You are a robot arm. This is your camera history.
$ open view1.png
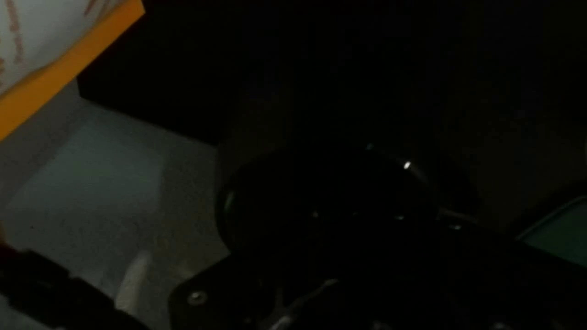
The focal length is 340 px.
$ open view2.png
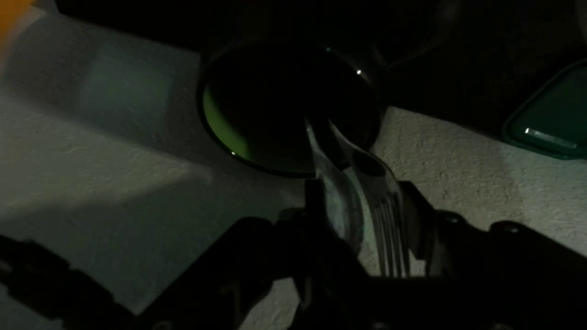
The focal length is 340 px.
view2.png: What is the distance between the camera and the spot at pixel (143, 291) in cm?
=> Somewhere near 16.0 cm.
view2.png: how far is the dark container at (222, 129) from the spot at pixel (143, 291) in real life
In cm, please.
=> Looks like 8.6 cm.
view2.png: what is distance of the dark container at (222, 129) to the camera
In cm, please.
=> Estimated at 17.1 cm.
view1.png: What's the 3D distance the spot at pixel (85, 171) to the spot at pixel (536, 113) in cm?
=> approx 28.3 cm
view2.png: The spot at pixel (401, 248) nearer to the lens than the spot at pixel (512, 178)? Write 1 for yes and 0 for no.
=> 1
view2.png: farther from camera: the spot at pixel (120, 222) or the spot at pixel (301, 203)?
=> The spot at pixel (301, 203) is the more distant one.
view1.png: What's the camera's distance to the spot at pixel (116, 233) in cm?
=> Roughly 20.0 cm.
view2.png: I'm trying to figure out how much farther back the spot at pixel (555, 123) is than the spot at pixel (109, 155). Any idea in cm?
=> 6.0 cm farther.
